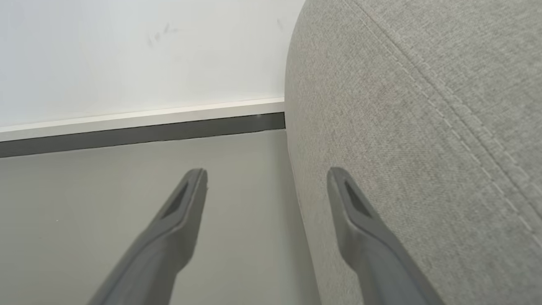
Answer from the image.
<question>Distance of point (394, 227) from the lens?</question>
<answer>0.123 m</answer>
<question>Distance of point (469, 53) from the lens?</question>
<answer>0.125 m</answer>
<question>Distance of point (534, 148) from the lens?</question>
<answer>0.091 m</answer>
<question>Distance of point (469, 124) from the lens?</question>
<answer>0.109 m</answer>
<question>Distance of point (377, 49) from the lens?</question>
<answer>0.167 m</answer>
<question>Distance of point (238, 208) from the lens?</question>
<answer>0.468 m</answer>
